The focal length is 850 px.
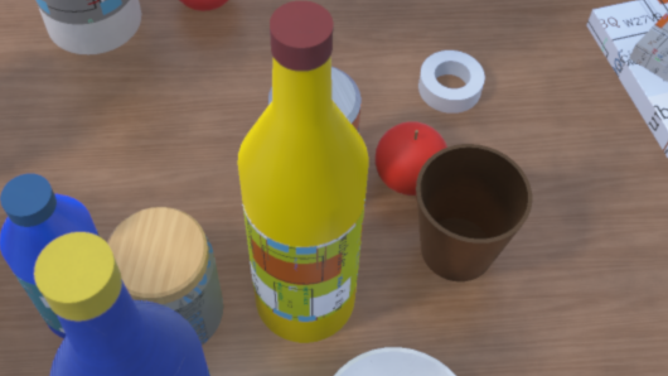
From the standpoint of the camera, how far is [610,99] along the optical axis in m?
0.76

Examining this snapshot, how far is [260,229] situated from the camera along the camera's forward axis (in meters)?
0.51

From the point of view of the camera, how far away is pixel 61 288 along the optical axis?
1.060 ft

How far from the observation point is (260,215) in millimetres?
490

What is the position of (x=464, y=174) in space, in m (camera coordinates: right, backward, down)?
(0.099, -0.646, -0.010)

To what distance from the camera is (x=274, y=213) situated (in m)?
0.48

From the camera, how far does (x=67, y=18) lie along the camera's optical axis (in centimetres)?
73.3

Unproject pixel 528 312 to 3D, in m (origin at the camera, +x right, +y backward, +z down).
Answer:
(0.147, -0.649, 0.094)

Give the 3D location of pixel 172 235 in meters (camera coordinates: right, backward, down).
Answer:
(-0.107, -0.563, 0.031)

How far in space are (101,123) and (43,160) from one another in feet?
0.19

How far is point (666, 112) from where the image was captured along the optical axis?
723mm

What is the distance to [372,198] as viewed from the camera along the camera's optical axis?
27.51 inches

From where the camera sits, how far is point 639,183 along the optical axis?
71.2cm
